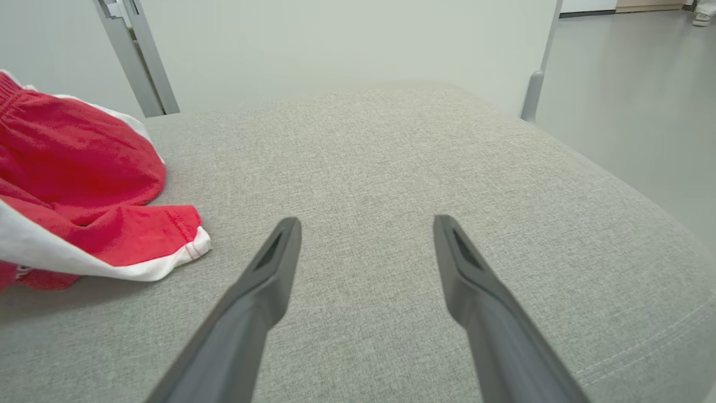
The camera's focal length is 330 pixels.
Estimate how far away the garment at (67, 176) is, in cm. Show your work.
Actual size ≈ 13.8 cm
Edges: (67, 96), (67, 286)
Size in the image = 286 - 96 = 190 px
Distance = focal length × actual size / size in the image = 330 × 13.8 / 190 = 24.0 cm
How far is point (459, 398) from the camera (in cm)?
17.3
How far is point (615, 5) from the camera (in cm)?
323.0
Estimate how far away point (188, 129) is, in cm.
39.7
